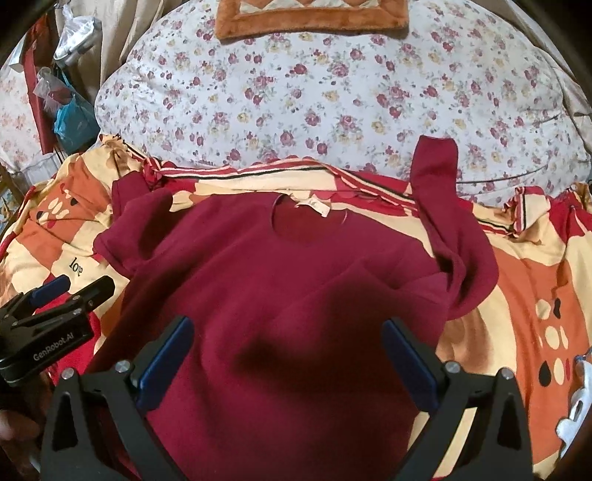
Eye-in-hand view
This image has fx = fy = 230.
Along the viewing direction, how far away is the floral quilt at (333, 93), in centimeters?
32.0 cm
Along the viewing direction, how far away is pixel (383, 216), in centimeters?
31.8 cm
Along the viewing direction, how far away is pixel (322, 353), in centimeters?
15.4 cm
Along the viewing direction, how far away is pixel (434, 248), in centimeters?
24.2 cm
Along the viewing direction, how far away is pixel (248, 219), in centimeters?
29.9 cm
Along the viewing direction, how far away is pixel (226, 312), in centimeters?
19.2 cm
